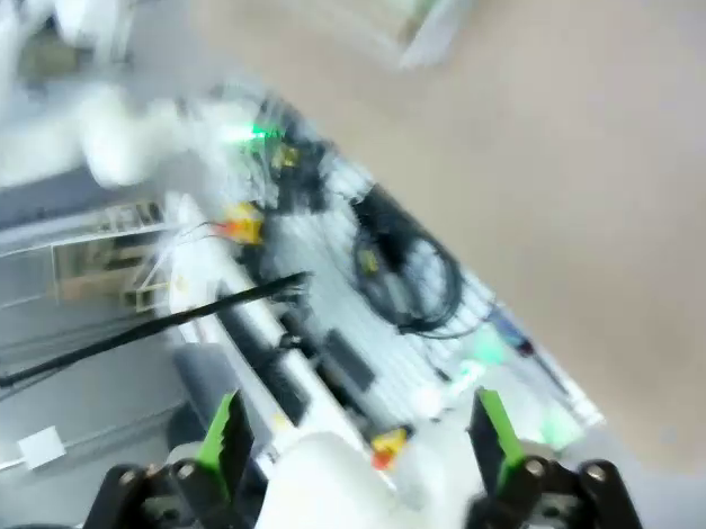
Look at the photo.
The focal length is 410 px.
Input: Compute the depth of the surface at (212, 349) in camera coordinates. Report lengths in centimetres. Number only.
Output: 122.4
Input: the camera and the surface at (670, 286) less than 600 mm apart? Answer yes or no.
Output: yes
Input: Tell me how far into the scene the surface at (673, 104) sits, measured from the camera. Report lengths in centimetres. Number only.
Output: 26.3
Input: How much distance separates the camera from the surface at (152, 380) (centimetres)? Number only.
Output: 277.7
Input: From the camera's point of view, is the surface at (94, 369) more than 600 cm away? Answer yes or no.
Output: no
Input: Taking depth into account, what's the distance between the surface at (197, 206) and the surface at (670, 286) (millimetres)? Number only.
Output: 1167
